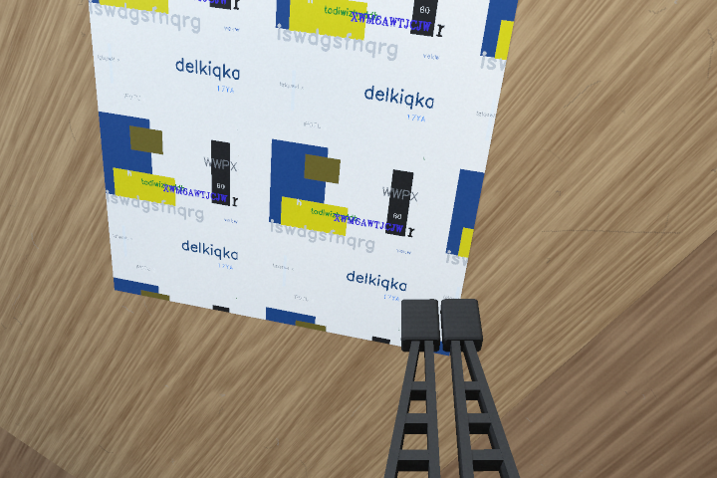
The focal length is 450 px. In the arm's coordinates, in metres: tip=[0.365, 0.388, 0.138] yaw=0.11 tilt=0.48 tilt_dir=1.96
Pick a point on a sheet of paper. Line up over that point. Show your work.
Sheet of paper: pixel (297, 151)
Where the gripper would land: (454, 214)
Offset right in the picture ≈ -0.082 m
Offset up in the picture ≈ 0.031 m
Picture right, in the arm's axes = (cos(yaw), sin(yaw)) = (cos(0.11), sin(0.11)) = (0.994, 0.110)
Picture up, in the arm's axes = (-sin(yaw), cos(yaw)) = (-0.110, 0.994)
Move = offset right × picture right + offset up × picture up = -0.082 × (0.994, 0.110) + 0.031 × (-0.110, 0.994) = (-0.085, 0.022) m
Goal = tip + move = (0.365, 0.388) + (-0.085, 0.022) = (0.280, 0.410) m
Length of the move = √((-0.085)² + 0.022²) = 0.088 m
Lined up to begin with (within 0.02 m)? 0.088 ≥ 0.02, so no
